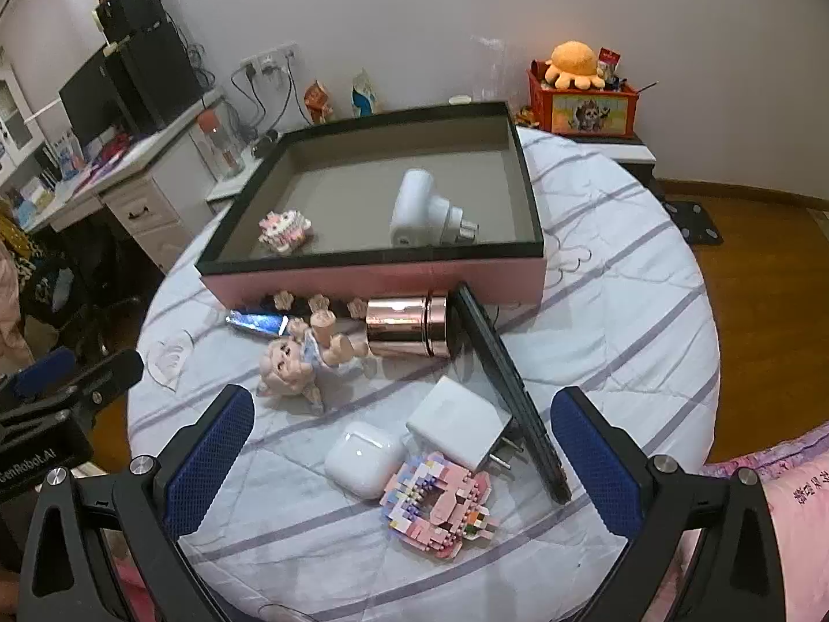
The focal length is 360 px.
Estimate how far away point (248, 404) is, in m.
0.103
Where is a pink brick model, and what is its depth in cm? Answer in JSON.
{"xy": [434, 501], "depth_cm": 16.8}
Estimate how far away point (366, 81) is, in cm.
104.4
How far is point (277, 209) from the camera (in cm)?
39.2
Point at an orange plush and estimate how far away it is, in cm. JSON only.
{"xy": [571, 58], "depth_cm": 78.0}
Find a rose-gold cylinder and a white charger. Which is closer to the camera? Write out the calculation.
Rose-gold cylinder: at (398, 324), depth ≈ 21.9 cm
White charger: at (453, 418), depth ≈ 18.8 cm
Comparison: 18.8 < 21.9
Closer: white charger
